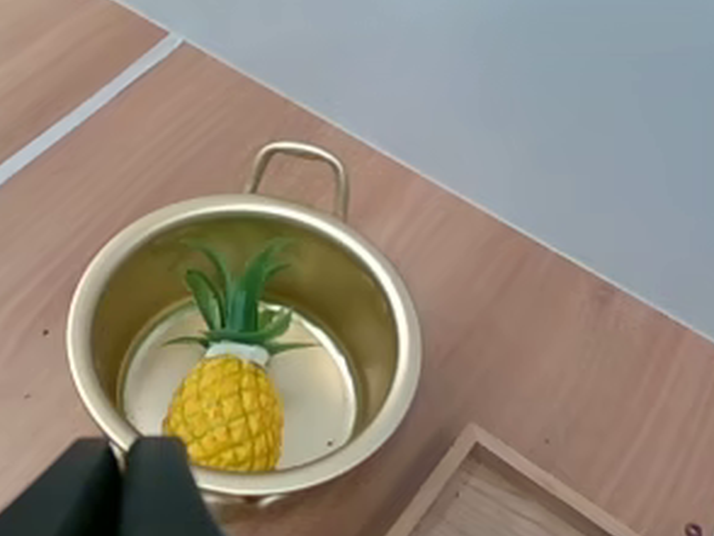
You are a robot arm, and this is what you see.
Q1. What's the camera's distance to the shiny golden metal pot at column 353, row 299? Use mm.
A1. About 495 millimetres.

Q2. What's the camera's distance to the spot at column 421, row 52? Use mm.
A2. About 544 millimetres.

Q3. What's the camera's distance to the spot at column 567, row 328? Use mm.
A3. About 556 millimetres.

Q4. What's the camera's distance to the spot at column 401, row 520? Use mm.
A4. About 447 millimetres.

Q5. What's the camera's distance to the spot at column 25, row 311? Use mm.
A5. About 510 millimetres.

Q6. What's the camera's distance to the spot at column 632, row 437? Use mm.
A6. About 519 millimetres.

